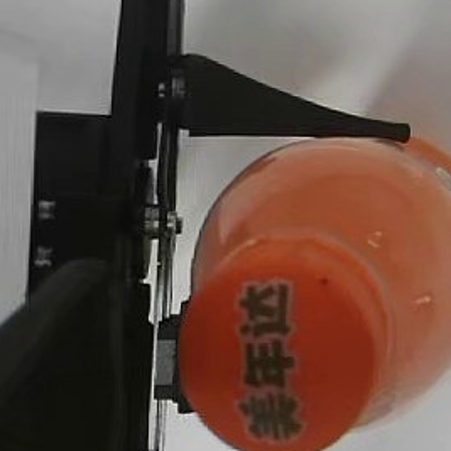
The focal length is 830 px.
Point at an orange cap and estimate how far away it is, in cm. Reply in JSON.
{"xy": [282, 330], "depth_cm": 11.7}
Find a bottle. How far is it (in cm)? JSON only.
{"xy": [331, 308], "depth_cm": 11.7}
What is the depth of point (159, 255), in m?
0.26
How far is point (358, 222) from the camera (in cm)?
15.0
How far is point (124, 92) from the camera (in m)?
0.24
